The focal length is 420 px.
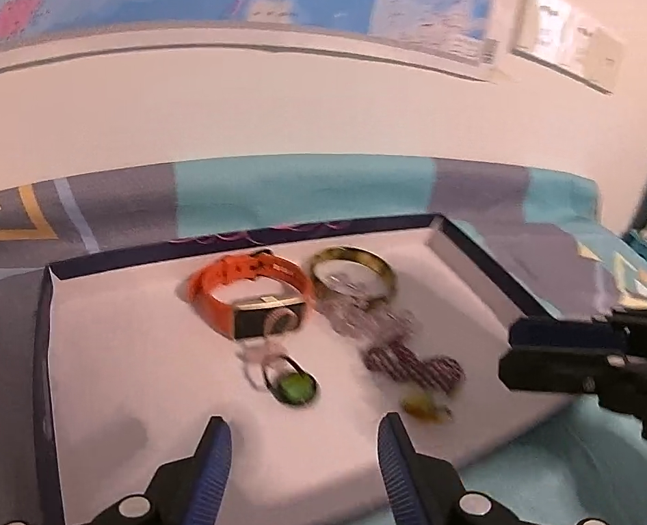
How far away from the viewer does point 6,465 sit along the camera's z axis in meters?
0.136

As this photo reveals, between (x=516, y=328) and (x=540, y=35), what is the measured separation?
38.6cm

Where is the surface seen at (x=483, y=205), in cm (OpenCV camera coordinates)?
(18.7, -7.1, 46.8)

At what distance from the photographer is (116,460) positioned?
155 millimetres

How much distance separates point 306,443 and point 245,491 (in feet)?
0.125

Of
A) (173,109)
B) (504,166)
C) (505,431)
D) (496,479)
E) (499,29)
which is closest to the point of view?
(496,479)

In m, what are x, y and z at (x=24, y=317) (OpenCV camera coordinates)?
(-0.182, 0.028, 0.209)

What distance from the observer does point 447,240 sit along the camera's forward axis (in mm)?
335

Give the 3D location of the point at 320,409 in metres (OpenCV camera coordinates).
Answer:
(-0.001, 0.073, 0.201)

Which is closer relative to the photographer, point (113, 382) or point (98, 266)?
point (113, 382)

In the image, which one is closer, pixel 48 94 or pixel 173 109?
pixel 48 94

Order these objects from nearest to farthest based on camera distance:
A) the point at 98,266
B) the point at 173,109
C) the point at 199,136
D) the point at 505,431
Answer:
1. the point at 505,431
2. the point at 98,266
3. the point at 173,109
4. the point at 199,136

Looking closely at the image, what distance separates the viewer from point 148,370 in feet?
0.652

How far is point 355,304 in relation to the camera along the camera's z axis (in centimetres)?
25.3

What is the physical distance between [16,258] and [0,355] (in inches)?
4.47

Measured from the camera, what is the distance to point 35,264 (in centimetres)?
27.4

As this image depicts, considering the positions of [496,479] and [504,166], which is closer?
[496,479]

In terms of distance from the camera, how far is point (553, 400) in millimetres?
229

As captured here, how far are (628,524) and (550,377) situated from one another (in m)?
0.137

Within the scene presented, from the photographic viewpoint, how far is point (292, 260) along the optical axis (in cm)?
28.8

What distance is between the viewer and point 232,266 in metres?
0.261

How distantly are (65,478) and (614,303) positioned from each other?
45.6 cm

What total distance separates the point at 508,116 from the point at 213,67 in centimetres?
33.5
